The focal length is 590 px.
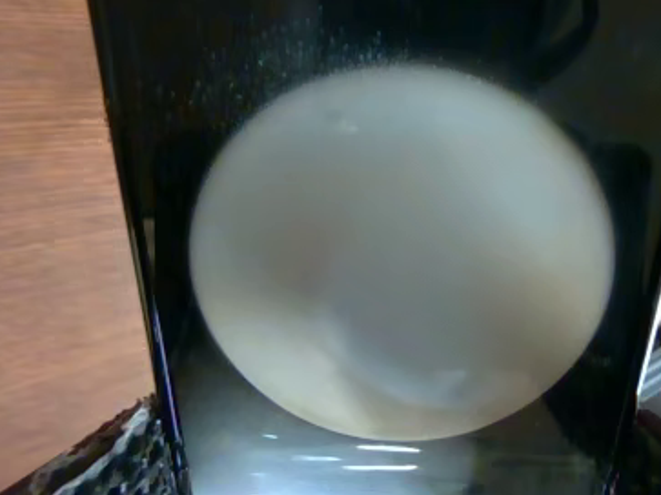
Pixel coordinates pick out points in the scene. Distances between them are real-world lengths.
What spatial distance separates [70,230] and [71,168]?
2.4cm

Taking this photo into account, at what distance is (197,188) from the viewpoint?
0.263 feet

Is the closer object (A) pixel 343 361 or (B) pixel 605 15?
(B) pixel 605 15

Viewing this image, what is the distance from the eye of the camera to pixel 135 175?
8.0 cm

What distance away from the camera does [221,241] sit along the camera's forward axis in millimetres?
82

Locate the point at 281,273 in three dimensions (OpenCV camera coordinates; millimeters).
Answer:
(-7, 4, 83)

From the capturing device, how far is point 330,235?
0.08 meters

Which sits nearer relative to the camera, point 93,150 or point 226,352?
point 226,352

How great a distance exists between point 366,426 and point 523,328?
0.03 metres

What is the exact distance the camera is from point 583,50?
68 mm

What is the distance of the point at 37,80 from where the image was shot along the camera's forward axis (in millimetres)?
210

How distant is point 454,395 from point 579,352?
0.02m

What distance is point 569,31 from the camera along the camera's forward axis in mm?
67

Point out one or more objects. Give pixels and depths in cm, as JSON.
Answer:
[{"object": "phone", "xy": [405, 230], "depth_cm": 7.9}]

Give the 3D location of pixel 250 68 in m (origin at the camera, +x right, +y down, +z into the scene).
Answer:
(-0.010, -0.022, 0.074)

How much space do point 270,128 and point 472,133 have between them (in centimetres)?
2.6

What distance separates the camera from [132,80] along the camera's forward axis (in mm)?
76

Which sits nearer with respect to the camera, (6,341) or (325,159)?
(325,159)
